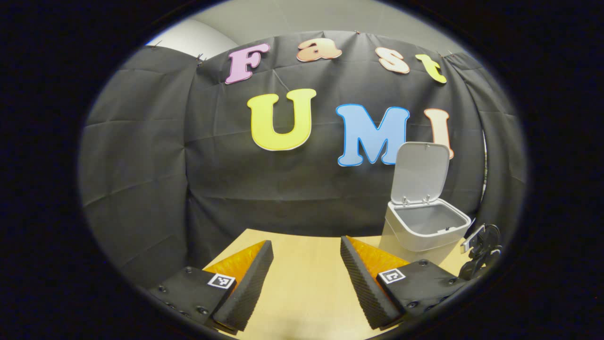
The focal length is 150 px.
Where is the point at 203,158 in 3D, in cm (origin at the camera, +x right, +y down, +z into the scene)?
(-58.7, -10.1, 75.8)

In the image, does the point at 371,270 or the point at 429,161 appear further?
the point at 429,161

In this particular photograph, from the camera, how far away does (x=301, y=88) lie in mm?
641

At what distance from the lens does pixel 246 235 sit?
2.209 feet

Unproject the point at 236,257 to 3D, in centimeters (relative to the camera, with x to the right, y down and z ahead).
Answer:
(-5.7, 8.3, 10.4)

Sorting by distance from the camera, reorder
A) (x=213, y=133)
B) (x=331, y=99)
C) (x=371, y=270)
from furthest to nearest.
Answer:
(x=213, y=133), (x=331, y=99), (x=371, y=270)

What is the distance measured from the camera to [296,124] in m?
0.665

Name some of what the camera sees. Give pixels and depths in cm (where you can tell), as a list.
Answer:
- bin [426, 234]
- table [306, 287]: 35.7 cm

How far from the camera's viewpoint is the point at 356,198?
685 mm

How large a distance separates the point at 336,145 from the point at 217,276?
0.671 m

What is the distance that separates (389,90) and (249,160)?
33.06 inches

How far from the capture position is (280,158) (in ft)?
2.313

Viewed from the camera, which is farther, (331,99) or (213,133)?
(213,133)

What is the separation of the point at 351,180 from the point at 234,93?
0.822 m

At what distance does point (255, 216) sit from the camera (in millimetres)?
778

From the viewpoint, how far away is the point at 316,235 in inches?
29.56

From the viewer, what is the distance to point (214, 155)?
746 mm

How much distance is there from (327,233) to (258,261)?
28.24 inches
